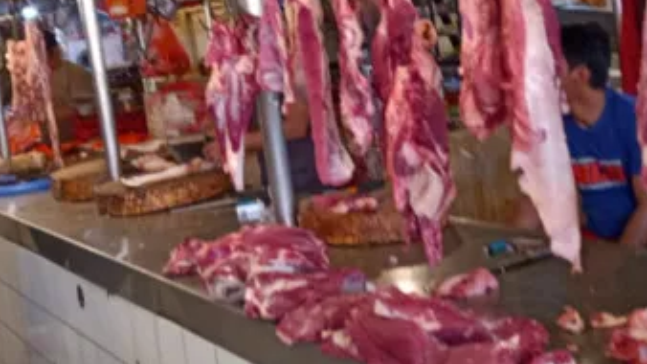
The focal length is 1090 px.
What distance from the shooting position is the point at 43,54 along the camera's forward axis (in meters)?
6.45

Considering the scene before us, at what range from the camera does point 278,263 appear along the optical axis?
3000 mm

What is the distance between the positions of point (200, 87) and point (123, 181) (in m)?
2.24

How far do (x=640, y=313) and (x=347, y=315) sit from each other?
655 mm

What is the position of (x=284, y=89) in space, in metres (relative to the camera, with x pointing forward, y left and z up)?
(3.33, 0.12, 0.28)

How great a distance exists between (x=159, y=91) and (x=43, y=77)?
76 cm

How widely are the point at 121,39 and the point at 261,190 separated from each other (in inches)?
115

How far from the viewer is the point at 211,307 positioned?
9.92 ft

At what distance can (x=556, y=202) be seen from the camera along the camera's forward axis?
2220mm

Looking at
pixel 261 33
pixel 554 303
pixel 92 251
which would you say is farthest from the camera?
pixel 92 251

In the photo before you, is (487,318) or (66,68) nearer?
(487,318)

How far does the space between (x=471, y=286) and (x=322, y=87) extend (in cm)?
74

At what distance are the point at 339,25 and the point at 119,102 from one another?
232 inches

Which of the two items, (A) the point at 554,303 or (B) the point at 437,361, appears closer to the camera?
(B) the point at 437,361

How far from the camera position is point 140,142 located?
261 inches

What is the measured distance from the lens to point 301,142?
4.55 meters

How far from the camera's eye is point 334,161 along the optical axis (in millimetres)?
3198

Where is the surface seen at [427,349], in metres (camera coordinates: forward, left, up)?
(2.19, -0.21, -0.33)

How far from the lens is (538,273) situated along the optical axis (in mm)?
2900

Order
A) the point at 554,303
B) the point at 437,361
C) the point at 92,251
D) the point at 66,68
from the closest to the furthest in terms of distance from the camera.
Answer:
the point at 437,361
the point at 554,303
the point at 92,251
the point at 66,68

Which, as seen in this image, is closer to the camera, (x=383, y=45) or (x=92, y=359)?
(x=383, y=45)

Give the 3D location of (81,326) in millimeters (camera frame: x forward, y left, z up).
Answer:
(4342, 952, -566)

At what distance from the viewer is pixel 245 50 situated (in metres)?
3.46
